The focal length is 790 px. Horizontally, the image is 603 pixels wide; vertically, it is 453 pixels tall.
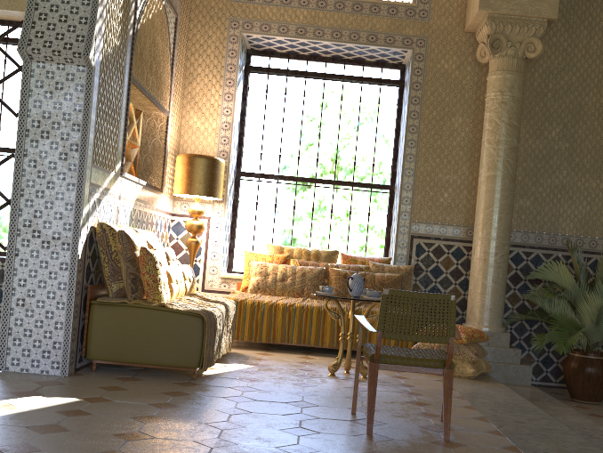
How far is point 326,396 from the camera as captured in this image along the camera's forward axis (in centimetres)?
802

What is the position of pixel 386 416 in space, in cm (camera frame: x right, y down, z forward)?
(78, 176, 718)

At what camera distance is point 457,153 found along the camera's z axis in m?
12.9

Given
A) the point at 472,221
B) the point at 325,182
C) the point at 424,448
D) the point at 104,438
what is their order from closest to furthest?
the point at 104,438 → the point at 424,448 → the point at 472,221 → the point at 325,182

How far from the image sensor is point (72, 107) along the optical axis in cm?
804

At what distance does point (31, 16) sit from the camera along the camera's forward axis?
26.2 feet

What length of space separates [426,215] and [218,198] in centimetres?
340

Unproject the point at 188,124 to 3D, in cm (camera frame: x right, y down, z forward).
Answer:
(-183, -166, 1306)

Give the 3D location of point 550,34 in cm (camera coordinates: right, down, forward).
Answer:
(411, -317, 1301)

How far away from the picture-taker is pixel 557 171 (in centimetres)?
1291

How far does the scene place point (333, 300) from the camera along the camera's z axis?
31.3 feet

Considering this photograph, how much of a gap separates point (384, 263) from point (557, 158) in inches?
132

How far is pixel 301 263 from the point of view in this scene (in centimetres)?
1243

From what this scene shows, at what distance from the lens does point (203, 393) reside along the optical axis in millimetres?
7615

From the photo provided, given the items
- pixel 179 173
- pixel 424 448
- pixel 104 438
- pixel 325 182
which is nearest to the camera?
pixel 104 438

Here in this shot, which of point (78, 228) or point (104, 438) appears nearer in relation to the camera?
point (104, 438)

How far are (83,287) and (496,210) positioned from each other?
6471mm

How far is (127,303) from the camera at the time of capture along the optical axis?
832cm

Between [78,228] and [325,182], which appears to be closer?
[78,228]

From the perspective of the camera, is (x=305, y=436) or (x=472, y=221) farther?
(x=472, y=221)

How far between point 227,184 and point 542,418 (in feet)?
22.6

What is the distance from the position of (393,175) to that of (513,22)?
333 centimetres

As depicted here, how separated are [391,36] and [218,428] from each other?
28.2ft
